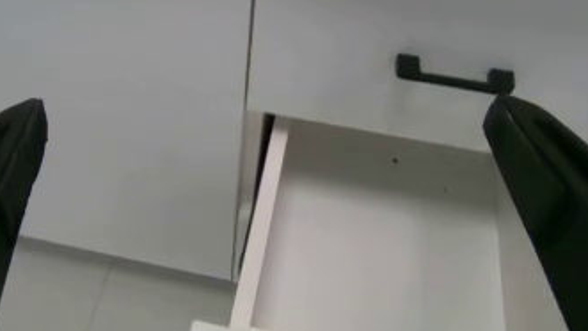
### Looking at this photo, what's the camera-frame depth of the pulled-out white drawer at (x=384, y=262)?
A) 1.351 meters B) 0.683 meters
B) 0.683 meters

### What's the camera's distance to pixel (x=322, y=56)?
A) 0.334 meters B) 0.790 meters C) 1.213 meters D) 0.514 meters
D) 0.514 meters

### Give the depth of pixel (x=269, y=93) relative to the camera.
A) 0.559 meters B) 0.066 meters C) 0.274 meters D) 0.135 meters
A) 0.559 meters

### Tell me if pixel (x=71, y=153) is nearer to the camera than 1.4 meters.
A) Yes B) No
A) Yes

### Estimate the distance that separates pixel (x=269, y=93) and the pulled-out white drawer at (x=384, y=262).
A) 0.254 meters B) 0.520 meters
A) 0.254 meters

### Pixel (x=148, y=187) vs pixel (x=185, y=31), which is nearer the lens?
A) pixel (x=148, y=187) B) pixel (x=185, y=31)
B) pixel (x=185, y=31)

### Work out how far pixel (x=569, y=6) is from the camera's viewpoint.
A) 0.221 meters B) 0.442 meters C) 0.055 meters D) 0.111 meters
B) 0.442 meters

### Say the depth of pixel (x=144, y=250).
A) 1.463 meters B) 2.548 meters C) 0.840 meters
C) 0.840 meters

